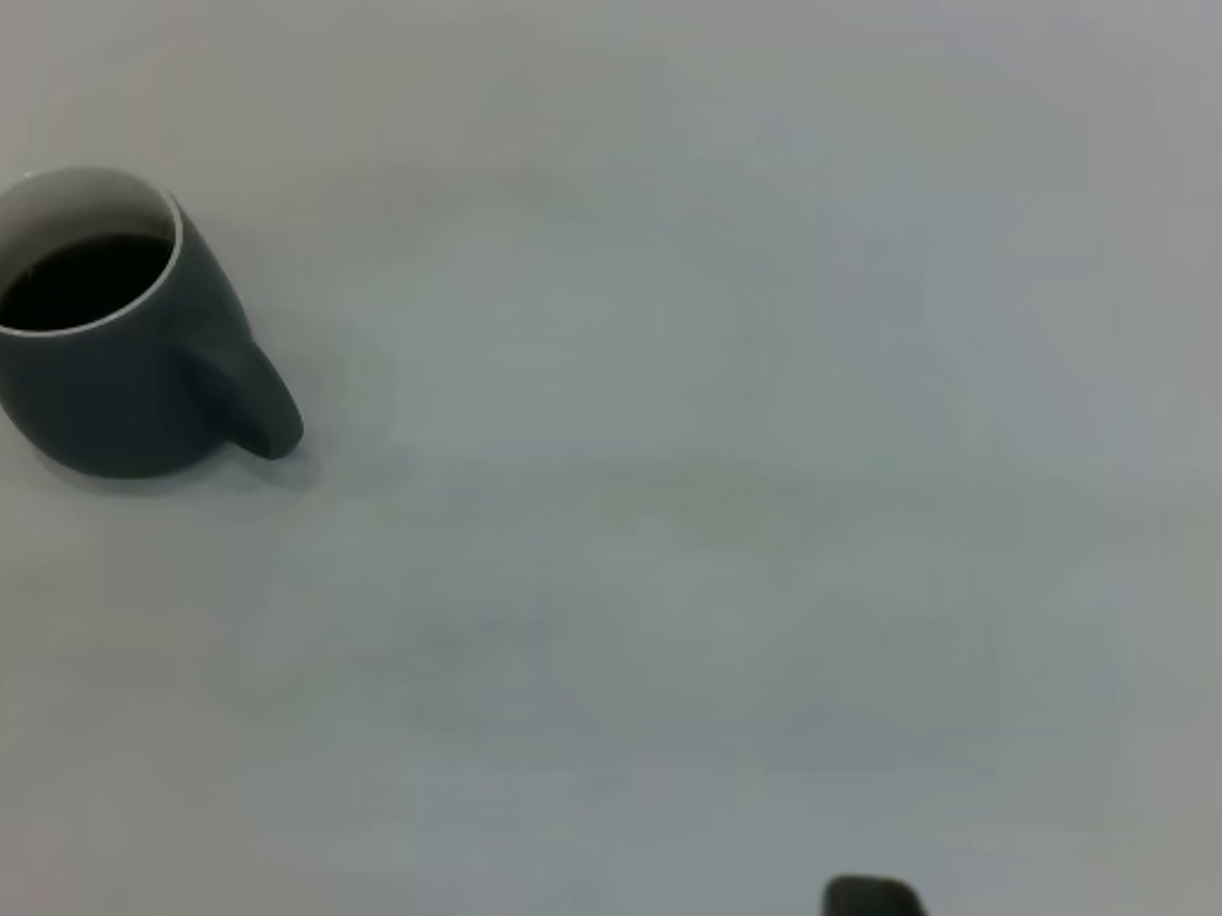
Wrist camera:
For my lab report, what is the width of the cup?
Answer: The true width of the cup is 3.7 in.
